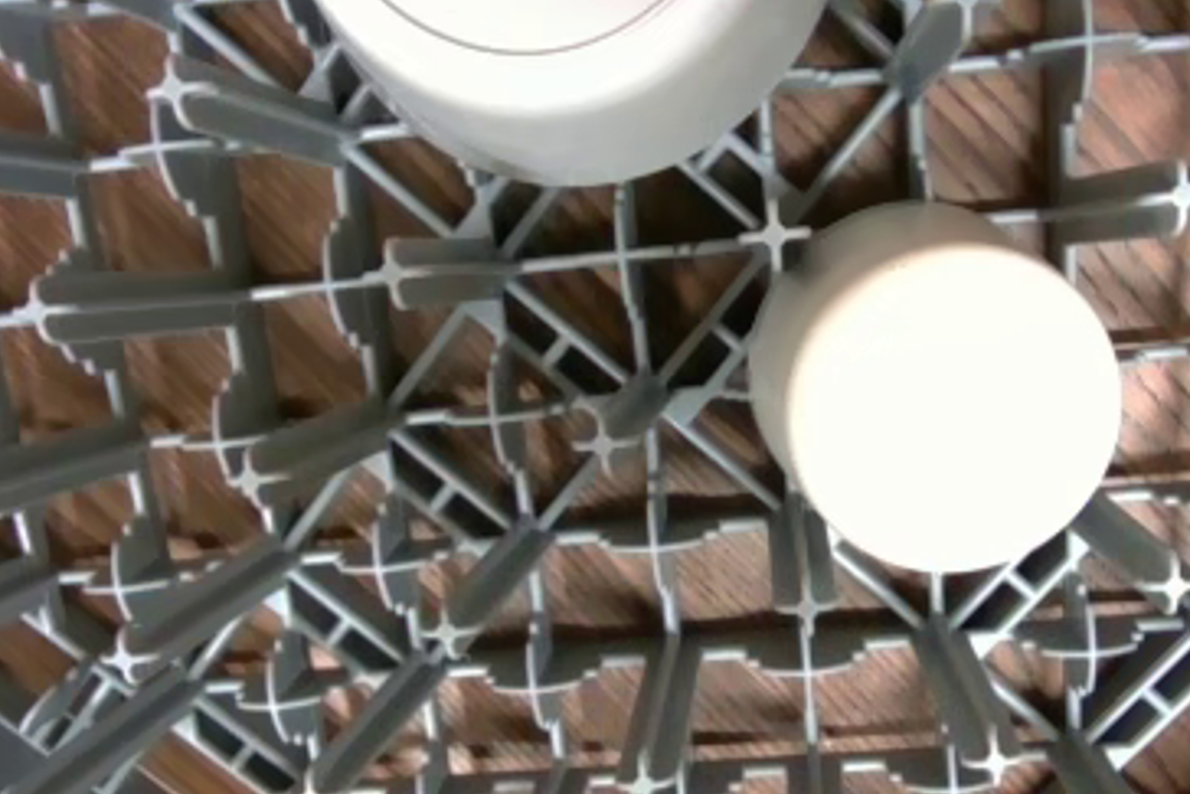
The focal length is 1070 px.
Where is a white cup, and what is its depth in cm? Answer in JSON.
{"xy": [936, 377], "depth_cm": 17.8}
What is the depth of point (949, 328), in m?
0.175
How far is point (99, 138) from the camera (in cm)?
28.4
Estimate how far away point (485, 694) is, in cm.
31.8
